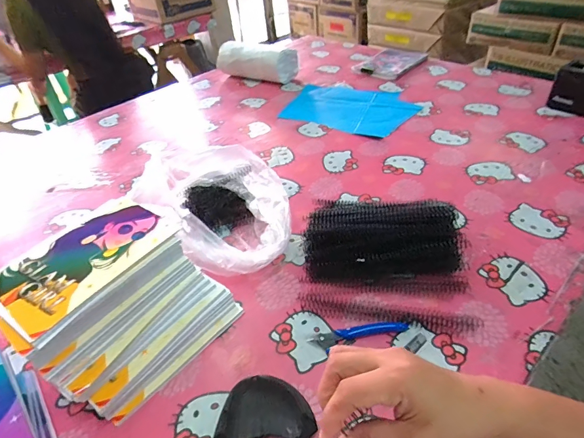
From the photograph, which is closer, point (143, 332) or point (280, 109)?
point (143, 332)

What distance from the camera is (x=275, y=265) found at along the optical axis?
0.585 metres

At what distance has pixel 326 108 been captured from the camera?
97.7 cm

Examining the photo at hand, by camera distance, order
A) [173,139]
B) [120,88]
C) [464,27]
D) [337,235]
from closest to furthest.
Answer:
[337,235] → [173,139] → [120,88] → [464,27]

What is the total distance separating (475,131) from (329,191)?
0.359 metres

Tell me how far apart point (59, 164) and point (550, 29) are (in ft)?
6.115

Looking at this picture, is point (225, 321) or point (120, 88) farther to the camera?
point (120, 88)

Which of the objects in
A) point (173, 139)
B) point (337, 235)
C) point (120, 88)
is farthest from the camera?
point (120, 88)

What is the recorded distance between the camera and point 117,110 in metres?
1.117

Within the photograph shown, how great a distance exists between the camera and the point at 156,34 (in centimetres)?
193.5

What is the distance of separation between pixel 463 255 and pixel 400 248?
90mm

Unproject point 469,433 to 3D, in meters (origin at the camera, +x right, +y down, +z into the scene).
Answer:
(0.116, 0.140, 0.243)

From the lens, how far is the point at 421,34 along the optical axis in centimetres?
205.8

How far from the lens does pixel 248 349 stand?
47.8 cm

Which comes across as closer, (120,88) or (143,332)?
(143,332)

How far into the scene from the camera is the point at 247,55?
1.143 m

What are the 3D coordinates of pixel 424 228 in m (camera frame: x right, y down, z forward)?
(0.197, 0.014, 0.554)

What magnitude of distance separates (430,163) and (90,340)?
64.6cm

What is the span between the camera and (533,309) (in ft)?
1.592

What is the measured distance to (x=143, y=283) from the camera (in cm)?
45.2

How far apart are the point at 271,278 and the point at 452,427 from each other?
14.03 inches

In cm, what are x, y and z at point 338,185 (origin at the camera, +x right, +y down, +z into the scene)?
(9.2, -6.6, 73.3)

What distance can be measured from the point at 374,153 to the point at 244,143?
310 mm
